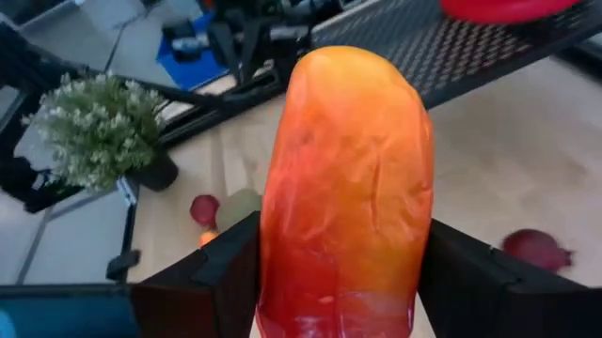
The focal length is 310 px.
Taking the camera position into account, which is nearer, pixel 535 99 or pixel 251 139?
pixel 535 99

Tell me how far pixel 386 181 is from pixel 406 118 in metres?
0.02

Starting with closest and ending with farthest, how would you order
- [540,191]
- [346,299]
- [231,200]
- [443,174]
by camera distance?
[346,299] < [540,191] < [443,174] < [231,200]

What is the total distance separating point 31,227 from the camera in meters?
2.24

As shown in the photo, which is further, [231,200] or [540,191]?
[231,200]

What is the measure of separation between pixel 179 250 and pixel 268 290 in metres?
0.42

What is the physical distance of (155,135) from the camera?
47.6 cm

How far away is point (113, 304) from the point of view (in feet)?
0.11

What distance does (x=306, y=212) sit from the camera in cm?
8.3

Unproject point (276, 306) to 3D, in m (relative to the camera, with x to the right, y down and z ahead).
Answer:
(-0.008, 0.039, 0.086)

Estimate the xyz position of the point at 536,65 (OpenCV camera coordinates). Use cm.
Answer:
(33.7, -15.2, 43.2)

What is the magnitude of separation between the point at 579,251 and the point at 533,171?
0.317 ft

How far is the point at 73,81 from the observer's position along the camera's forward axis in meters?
0.46

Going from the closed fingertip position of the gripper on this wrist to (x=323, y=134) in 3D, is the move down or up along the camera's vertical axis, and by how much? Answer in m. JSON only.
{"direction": "up", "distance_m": 0.028}

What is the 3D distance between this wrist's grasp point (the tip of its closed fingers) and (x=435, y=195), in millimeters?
303

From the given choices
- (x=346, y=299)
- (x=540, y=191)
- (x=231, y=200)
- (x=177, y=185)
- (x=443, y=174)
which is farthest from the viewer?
(x=177, y=185)

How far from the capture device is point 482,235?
32.6 centimetres

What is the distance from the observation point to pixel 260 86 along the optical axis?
2.010 feet

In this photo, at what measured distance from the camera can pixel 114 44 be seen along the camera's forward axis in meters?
3.81

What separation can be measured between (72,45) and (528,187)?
555.3 centimetres

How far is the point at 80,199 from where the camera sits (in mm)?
2238

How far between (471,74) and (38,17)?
6.58 m

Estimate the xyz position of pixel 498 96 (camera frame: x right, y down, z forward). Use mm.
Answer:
(275, -105, 424)

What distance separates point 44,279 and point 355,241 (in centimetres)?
247.8

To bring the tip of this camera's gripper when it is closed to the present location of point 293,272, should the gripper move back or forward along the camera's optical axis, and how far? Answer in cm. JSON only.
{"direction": "back", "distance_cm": 2.5}

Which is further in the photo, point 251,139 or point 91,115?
point 251,139

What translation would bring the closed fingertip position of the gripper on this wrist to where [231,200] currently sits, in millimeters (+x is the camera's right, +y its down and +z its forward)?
(-110, 23, 313)
